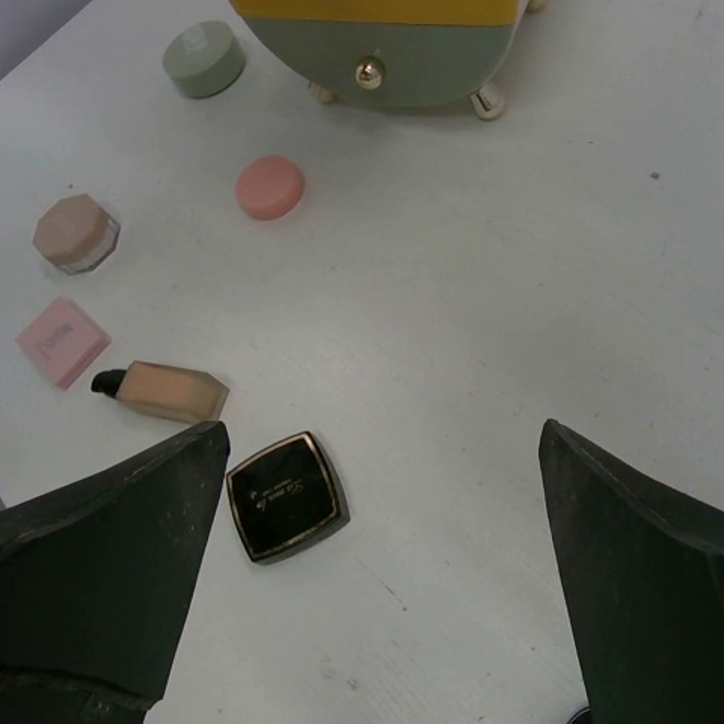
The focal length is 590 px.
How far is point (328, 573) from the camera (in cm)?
35.2
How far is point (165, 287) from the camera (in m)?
0.484
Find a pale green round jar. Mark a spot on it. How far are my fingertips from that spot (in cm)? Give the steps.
Where the fingertips would meet: at (382, 436), depth ≈ 14.9 cm
Pale green round jar: at (204, 58), depth ≈ 55.4 cm
Ahead = object depth - fingertip depth = 55.4 - 14.9 = 40.5 cm
Right of the fingertips ≈ -18.6 cm
Down from the fingertips ≈ -31.3 cm
Total distance = √(ahead² + right² + down²) = √(40.5² + (-18.6)² + (-31.3)²) = 54.5 cm
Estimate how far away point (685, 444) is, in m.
0.330
